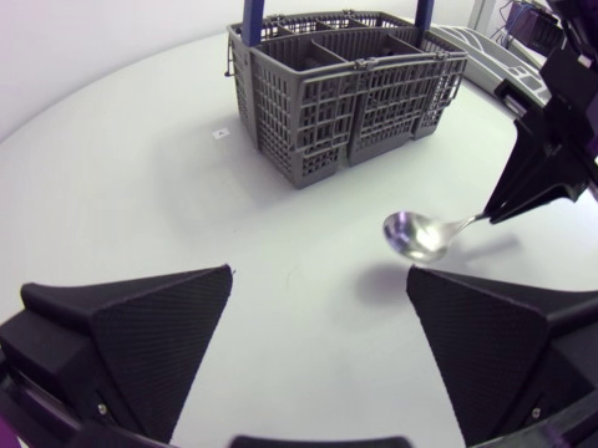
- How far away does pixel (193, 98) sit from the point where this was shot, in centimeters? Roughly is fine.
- roughly 35 centimeters
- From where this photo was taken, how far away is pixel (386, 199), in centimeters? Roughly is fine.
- roughly 25 centimeters
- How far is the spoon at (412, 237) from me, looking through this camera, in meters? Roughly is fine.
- roughly 0.18 meters
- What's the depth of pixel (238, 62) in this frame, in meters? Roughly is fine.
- roughly 0.23 meters
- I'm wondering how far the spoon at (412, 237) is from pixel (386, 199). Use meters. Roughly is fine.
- roughly 0.08 meters
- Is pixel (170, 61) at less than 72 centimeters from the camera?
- yes
